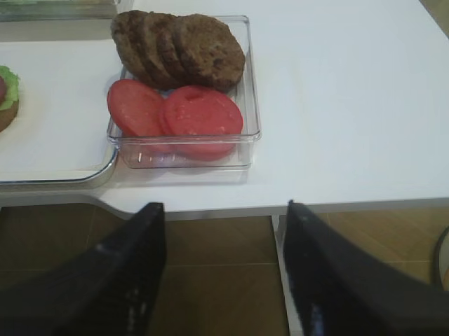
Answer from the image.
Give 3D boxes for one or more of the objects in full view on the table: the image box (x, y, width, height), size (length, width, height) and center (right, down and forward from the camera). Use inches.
1. clear plastic container: [107, 16, 155, 153], [7.7, 5.2, 2.0], [-1.2, -3.4, 14.3] in

